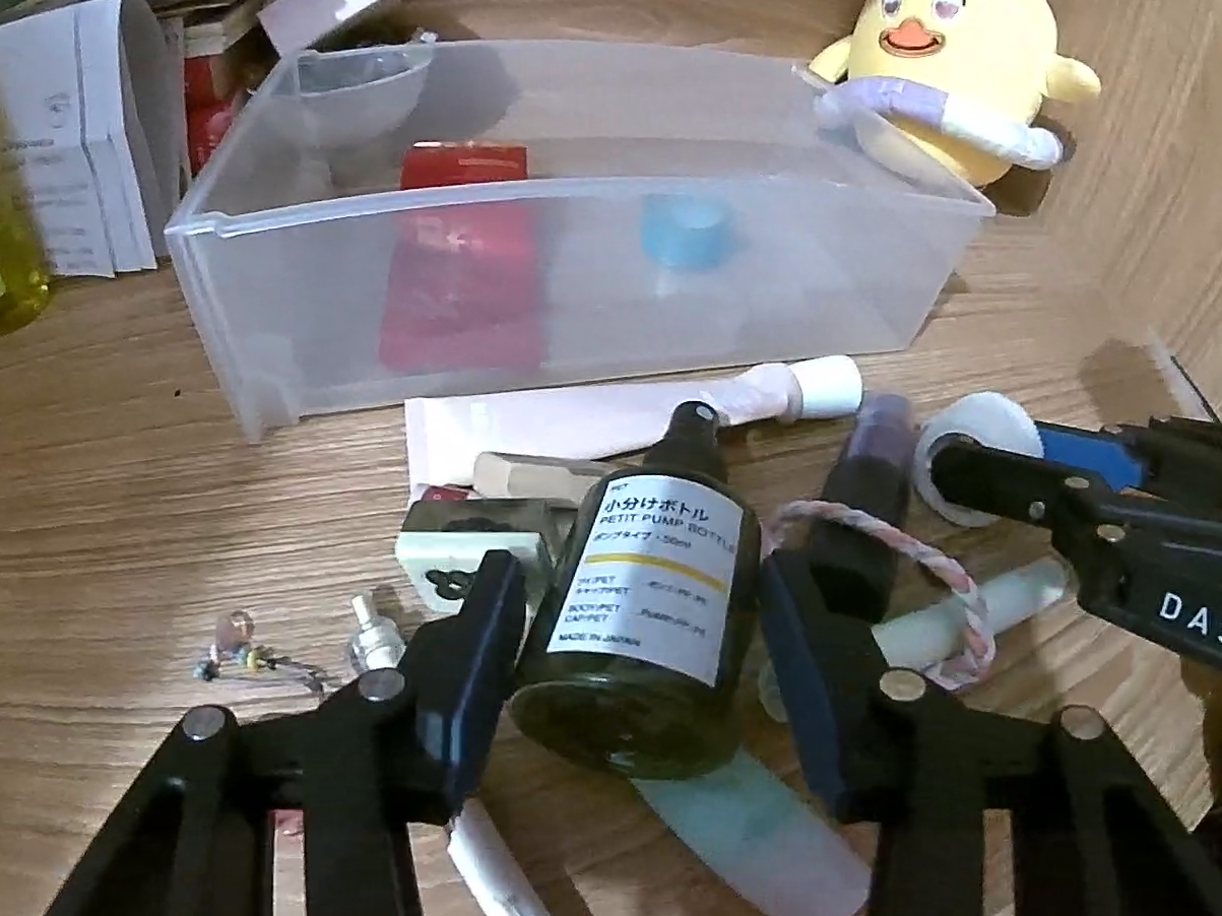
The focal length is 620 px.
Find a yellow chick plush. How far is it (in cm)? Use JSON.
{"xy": [957, 20], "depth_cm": 28.9}
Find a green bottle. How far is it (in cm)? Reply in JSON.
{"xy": [641, 634], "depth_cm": 9.2}
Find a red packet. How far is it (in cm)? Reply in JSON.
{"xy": [466, 285], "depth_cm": 15.9}
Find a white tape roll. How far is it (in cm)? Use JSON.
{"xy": [985, 418], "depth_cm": 16.9}
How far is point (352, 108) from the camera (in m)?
0.243
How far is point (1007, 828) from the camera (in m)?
0.114
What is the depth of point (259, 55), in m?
0.242
